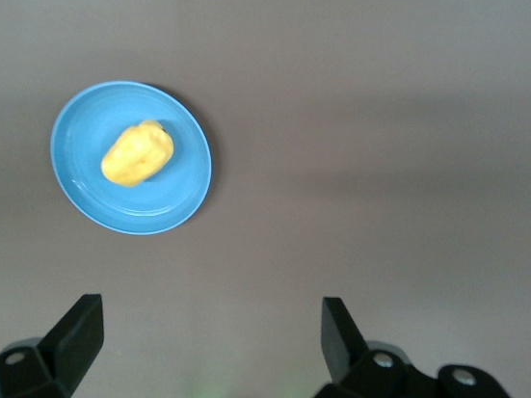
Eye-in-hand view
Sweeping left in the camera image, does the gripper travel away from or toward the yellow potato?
toward
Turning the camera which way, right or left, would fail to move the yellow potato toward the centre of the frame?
right
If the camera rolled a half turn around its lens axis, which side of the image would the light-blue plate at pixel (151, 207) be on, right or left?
right
